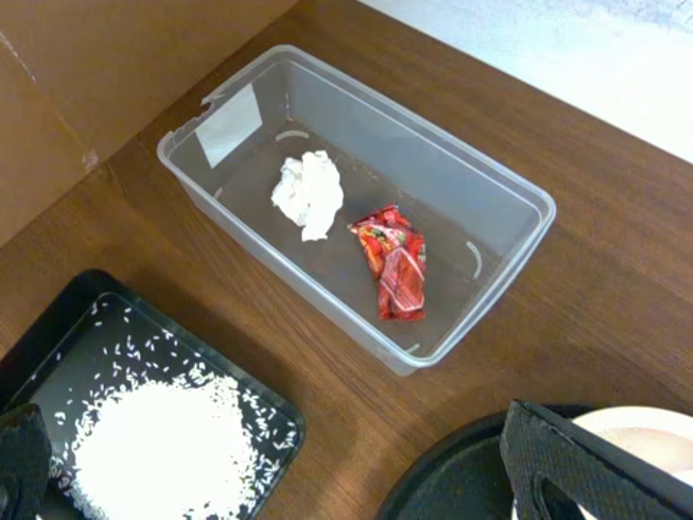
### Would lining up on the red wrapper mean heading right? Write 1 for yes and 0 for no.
1

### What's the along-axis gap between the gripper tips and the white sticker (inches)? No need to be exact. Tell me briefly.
18 inches forward.

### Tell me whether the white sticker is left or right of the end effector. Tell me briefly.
From what I can see, left.

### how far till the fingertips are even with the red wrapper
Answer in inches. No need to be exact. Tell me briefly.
13 inches along the approach axis.

